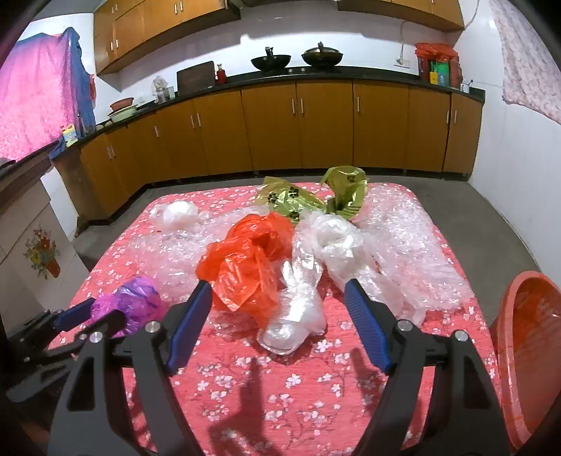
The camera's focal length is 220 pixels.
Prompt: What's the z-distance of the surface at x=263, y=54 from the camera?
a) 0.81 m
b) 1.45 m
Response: b

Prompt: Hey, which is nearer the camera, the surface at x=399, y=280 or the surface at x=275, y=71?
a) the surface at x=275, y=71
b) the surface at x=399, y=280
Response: b

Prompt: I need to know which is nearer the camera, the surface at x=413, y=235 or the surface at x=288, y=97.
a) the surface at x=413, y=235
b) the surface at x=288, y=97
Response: a

